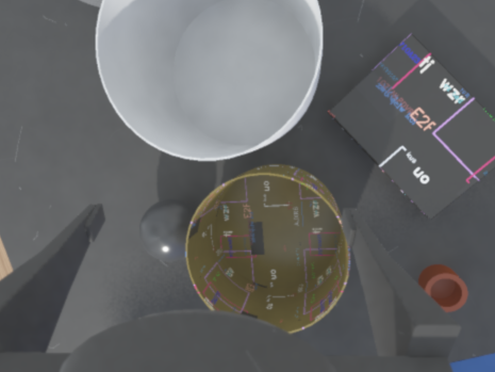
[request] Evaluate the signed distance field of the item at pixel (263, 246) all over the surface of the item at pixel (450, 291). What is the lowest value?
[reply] Around 2.9 inches.
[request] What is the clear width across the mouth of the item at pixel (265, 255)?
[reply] Around 4.7 inches.
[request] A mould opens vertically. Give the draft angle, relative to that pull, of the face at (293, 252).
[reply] Around 90°.
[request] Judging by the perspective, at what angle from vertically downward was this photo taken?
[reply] Around 14°.
